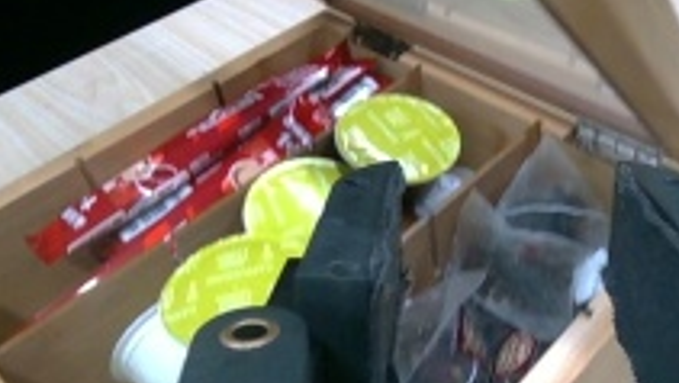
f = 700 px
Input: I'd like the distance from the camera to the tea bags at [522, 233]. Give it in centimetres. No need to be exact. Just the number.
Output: 24
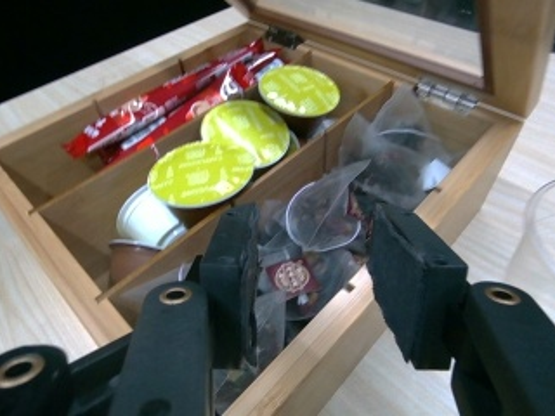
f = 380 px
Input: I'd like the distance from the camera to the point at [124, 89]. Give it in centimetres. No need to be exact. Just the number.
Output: 26
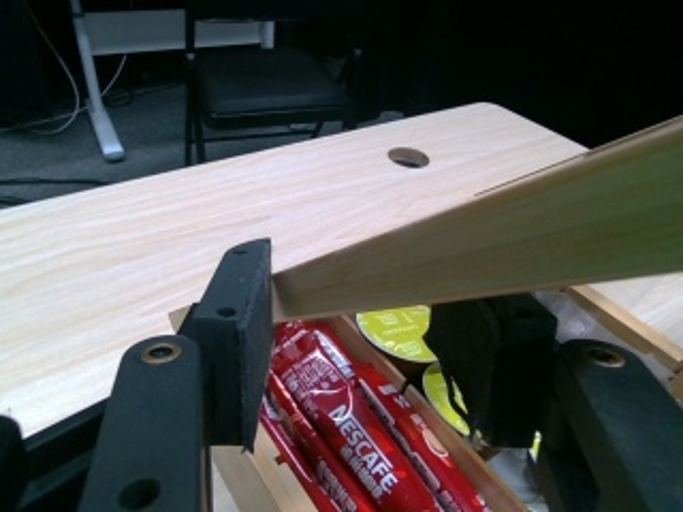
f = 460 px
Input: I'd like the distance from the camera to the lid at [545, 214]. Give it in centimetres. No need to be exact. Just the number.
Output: 5
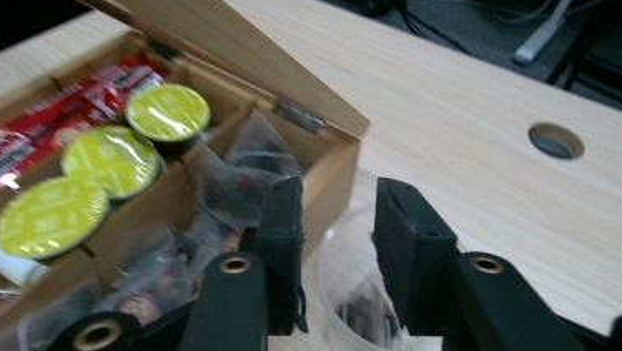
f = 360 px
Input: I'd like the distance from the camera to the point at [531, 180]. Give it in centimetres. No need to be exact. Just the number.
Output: 31
